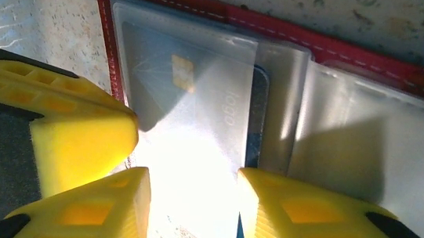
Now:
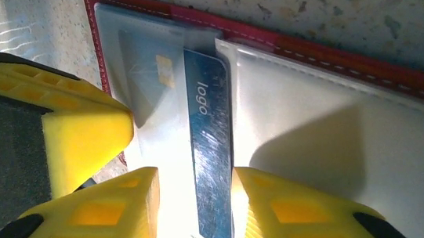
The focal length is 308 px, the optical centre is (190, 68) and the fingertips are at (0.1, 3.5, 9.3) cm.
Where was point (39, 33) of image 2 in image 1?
[20, 15]
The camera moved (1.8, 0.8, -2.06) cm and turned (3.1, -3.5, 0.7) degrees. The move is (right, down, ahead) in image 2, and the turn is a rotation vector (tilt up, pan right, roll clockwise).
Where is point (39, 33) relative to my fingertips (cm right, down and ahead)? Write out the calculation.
In image 1: (20, 15)
Lens distortion: small
Corrected for the turn = (20, 15) rotated by (-3.1, 3.5, -0.7) degrees = (44, 35)
Disparity in x = 44 - 39 = 5 px, too small to triangulate
Estimated depth ~ 24.5 cm
Right of the camera = (x - centre x) * depth / focal length = (39 - 190) * 24.5 / 308 = -12.0 cm
Down from the camera = (y - centre y) * depth / focal length = (33 - 68) * 24.5 / 308 = -2.8 cm
Offset = (right, down, depth) - fingertips = (-12.0, -2.8, 24.5) - (0.1, 3.5, 9.3) = (-12.1, -6.3, 15.2) cm
Is that point where the fingertips would close? no
